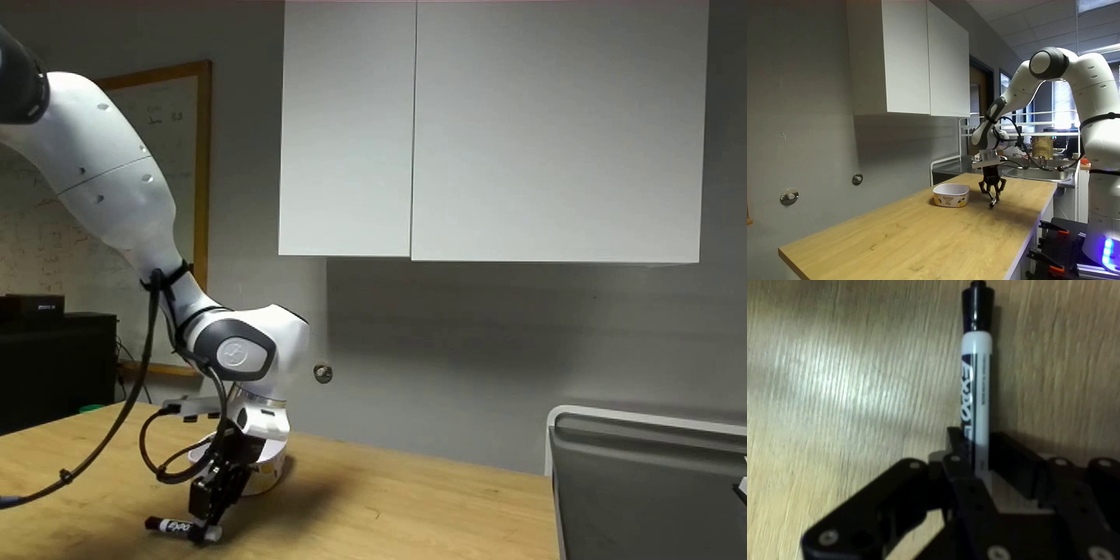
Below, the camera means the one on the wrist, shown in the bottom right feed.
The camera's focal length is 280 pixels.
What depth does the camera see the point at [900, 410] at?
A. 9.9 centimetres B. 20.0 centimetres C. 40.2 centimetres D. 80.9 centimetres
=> B
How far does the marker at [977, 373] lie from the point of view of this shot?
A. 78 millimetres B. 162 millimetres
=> B
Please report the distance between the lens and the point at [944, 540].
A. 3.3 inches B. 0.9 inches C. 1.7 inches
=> A
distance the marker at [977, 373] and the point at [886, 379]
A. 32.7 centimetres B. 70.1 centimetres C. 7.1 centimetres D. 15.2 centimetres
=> C
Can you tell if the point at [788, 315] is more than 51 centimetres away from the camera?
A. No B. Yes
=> A
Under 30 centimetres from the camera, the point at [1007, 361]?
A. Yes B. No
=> A
